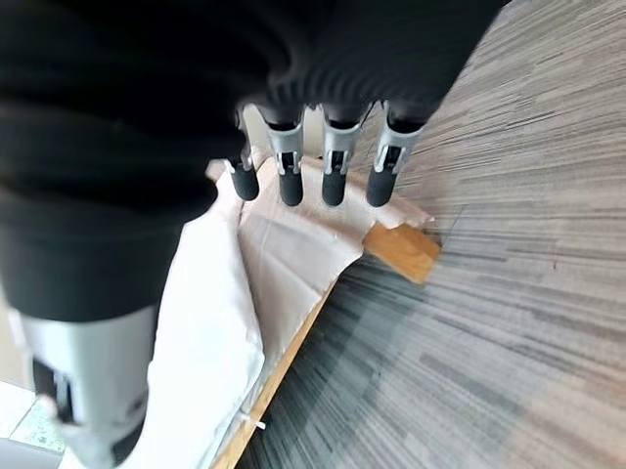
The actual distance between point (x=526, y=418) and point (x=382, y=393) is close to 0.327 m.
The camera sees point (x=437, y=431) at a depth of 0.655 m.
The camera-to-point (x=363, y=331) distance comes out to 0.977 m.
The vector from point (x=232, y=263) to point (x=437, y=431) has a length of 0.565 m.
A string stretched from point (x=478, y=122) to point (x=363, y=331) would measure 0.812 m.
